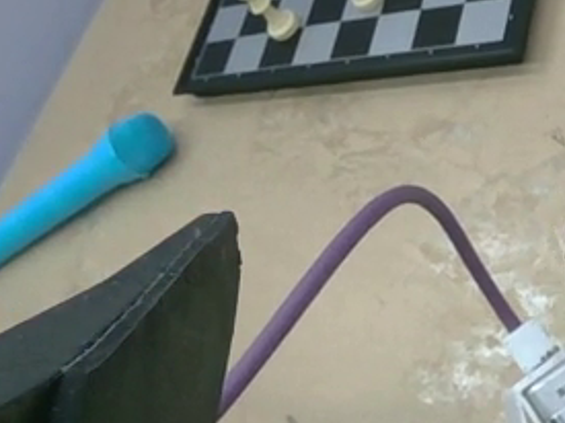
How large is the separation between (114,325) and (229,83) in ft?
2.053

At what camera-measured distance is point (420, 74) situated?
24.17 inches

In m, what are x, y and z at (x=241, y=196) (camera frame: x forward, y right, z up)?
(0.674, -0.028, 0.013)

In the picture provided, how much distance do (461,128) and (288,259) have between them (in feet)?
0.484

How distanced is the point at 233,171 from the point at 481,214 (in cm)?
22.4

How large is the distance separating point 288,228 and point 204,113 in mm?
163

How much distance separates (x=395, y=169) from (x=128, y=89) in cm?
33.3

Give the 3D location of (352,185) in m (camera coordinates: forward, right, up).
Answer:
(0.613, 0.049, 0.018)

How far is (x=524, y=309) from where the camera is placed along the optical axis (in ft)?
1.617

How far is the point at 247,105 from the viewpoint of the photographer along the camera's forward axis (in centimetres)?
72.1

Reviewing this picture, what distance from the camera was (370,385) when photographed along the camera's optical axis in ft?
1.751

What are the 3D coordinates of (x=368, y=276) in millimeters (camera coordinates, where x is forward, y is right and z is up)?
(570, 56, -40)

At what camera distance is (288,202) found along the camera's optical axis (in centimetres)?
64.3

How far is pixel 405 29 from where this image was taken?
61.9 cm

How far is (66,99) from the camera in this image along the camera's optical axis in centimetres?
89.1

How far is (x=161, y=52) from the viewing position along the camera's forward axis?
32.82 inches

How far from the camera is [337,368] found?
1.814 ft
